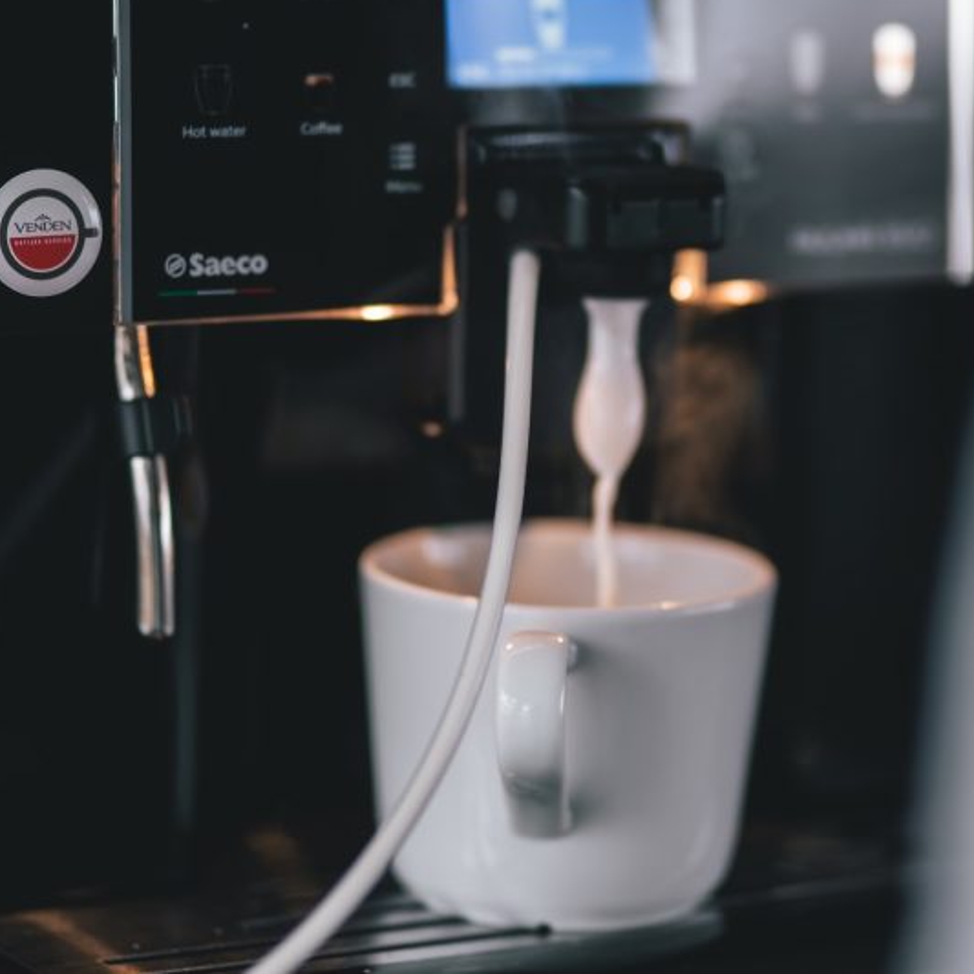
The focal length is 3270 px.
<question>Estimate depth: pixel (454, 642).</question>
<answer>approx. 0.718 m</answer>
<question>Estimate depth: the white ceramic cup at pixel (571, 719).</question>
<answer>approx. 0.715 m</answer>
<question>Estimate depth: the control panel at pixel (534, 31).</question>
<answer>approx. 0.747 m</answer>
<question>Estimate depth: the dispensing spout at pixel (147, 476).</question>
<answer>approx. 0.708 m</answer>
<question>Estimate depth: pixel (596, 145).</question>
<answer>approx. 0.747 m</answer>
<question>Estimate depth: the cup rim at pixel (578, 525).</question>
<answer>approx. 0.787 m</answer>
